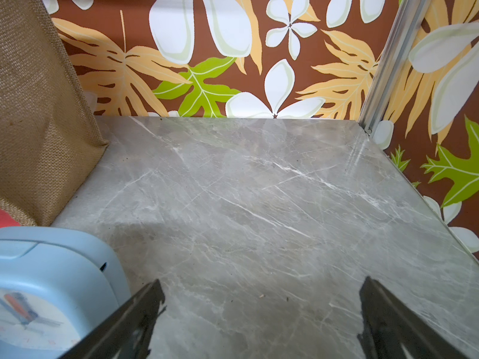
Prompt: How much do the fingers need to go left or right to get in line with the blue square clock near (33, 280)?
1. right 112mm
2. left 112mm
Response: 2

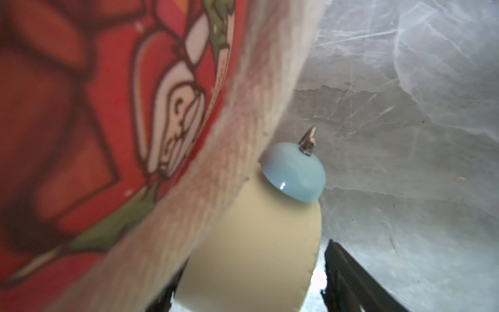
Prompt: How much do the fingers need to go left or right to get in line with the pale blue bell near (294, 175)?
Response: right 20mm

